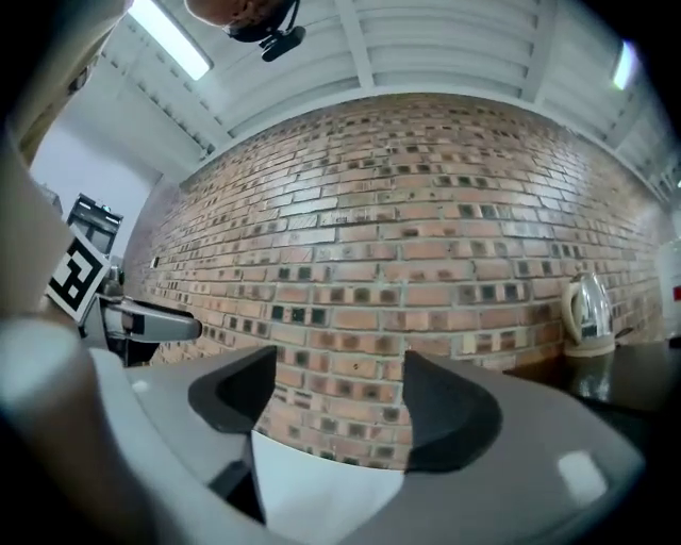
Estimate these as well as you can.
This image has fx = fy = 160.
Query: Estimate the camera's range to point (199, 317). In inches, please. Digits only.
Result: 19.6
